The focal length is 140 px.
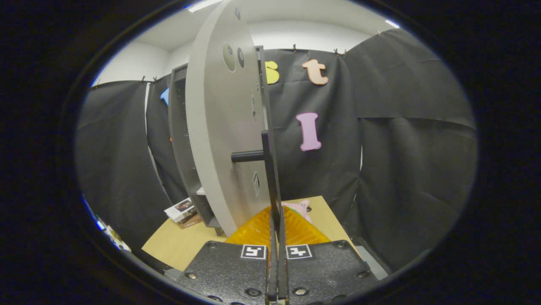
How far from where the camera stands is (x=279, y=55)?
0.880m

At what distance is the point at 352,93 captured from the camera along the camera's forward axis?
2.858ft

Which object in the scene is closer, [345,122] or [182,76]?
[182,76]

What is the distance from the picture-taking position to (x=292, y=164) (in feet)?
3.472

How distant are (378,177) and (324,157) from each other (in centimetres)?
48.1

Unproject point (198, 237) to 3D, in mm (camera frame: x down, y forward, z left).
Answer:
(580, 562, 459)

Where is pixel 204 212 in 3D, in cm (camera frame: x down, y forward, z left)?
(33.3, 55.5, 34.8)

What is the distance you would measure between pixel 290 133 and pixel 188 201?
979 mm

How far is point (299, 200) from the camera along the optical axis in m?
0.951

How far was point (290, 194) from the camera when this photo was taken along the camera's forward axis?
111.7 centimetres

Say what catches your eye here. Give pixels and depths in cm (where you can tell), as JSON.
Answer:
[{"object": "grey cabinet door", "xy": [220, 140]}, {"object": "wooden table", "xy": [178, 241]}, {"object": "pink shoe", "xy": [301, 207], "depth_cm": 71.9}, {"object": "black bar handle", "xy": [247, 156]}]

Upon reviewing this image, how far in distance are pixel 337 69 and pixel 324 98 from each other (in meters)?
0.379

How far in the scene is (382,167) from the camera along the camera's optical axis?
719 millimetres

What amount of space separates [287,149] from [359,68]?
38.59 inches

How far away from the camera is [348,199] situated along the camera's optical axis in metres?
1.075

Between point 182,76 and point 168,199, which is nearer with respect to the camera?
point 182,76

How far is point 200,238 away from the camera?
0.562 meters

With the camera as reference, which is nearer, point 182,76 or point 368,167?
point 182,76
